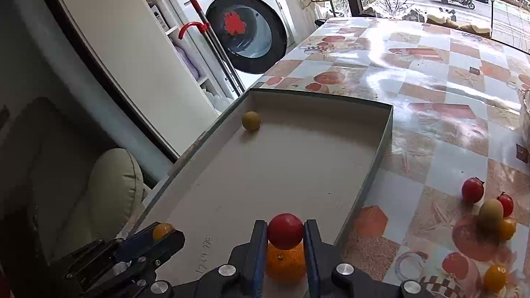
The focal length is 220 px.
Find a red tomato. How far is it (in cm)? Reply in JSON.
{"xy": [284, 228], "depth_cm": 11.3}
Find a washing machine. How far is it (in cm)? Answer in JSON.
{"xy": [237, 1], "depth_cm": 79.1}
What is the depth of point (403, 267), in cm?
14.8
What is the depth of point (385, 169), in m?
0.206
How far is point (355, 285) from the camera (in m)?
0.067
